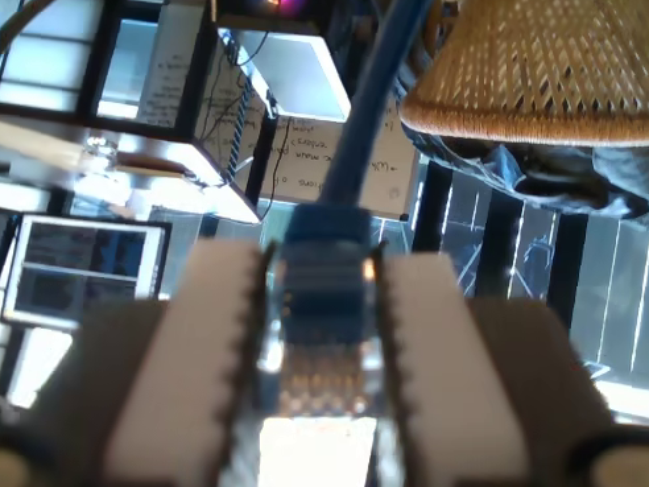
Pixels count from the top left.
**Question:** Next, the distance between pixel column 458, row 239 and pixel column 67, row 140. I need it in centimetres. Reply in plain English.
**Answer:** Roughly 125 cm in a straight line.

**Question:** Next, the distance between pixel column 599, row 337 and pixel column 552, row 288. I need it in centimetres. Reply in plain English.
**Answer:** Roughly 50 cm in a straight line.

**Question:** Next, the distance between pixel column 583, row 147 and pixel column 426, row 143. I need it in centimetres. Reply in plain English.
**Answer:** Roughly 38 cm in a straight line.

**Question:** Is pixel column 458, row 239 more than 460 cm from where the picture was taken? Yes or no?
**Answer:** No

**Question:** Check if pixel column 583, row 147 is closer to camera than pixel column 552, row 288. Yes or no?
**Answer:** Yes

